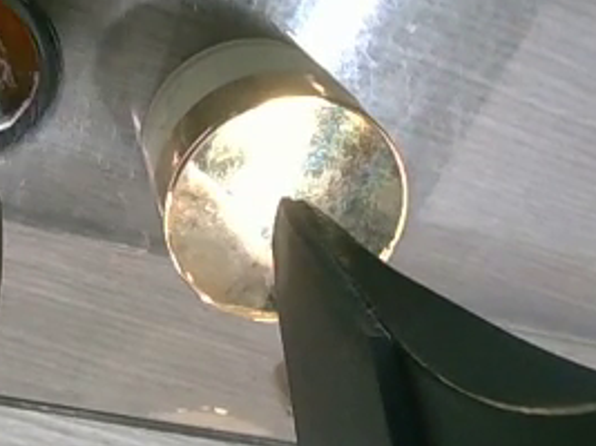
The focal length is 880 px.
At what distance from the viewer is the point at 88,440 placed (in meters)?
0.272

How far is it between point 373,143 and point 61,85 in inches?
3.66

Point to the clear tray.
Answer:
[548,130]

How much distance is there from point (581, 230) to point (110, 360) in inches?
5.83

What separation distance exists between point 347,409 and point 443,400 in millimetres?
29

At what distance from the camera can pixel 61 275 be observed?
0.246 m

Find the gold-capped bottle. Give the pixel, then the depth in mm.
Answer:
(291, 175), 170 mm

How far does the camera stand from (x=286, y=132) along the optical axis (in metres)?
0.168

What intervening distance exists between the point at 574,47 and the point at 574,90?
0.013 m

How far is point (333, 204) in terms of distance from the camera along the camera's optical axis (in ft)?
0.569

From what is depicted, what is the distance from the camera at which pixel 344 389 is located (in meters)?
0.096

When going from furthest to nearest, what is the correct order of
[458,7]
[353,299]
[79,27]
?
[458,7], [79,27], [353,299]

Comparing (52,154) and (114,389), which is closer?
(52,154)

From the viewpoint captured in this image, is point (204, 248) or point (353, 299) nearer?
point (353, 299)

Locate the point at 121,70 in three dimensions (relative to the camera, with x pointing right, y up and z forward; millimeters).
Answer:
(-46, 40, 225)

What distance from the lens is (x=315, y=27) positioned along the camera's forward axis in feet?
0.770

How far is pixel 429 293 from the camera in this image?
102mm

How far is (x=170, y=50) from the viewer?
0.227 metres

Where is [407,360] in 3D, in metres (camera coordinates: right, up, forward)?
(0.009, -0.012, 0.081)
